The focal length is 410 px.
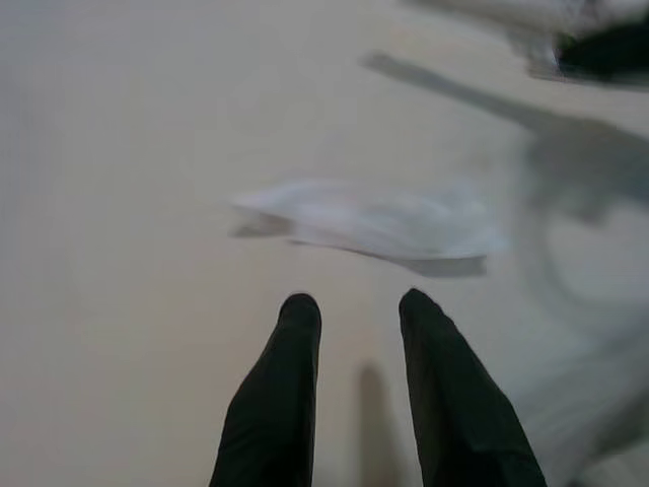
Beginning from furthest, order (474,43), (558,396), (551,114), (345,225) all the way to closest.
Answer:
(474,43) > (551,114) > (345,225) > (558,396)

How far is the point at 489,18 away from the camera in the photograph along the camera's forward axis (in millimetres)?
290

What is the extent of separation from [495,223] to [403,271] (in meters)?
0.049

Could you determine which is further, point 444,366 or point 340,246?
point 340,246

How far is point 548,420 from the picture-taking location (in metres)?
0.150

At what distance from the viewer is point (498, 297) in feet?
0.530

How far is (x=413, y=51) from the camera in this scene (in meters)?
0.273

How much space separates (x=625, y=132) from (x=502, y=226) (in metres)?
0.097

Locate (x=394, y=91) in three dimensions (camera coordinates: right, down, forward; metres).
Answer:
(0.040, -0.094, 0.247)

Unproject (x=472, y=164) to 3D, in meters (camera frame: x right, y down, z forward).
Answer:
(0.071, -0.041, 0.204)

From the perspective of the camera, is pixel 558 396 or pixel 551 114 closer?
pixel 558 396

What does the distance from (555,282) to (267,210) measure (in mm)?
127

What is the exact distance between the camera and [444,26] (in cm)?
28.9

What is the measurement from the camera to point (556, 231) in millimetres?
179

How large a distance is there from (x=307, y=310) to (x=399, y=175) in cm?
12.4

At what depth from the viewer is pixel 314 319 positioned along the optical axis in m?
0.091

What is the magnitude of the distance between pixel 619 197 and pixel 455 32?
164mm

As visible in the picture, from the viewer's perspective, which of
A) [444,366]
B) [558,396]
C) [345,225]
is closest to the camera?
[444,366]

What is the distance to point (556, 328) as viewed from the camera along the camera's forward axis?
0.155 m

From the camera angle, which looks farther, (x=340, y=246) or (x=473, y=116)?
(x=473, y=116)

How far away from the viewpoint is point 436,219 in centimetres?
18.3

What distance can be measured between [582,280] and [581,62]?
105mm

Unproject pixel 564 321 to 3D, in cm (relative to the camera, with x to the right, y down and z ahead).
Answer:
(9.0, 2.8, 15.7)
